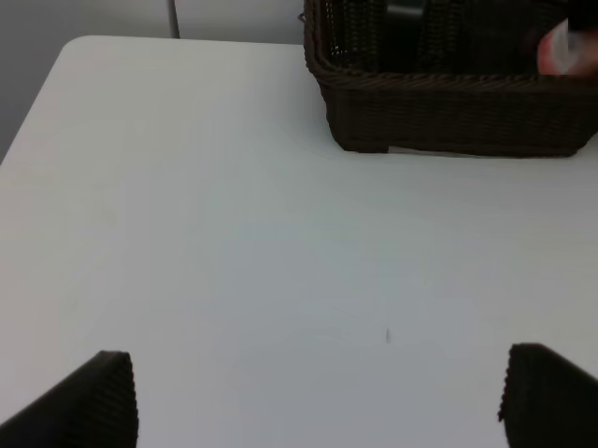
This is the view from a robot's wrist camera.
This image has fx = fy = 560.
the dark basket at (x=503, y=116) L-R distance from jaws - 16.9 centimeters right
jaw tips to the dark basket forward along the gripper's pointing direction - 38.2 centimeters
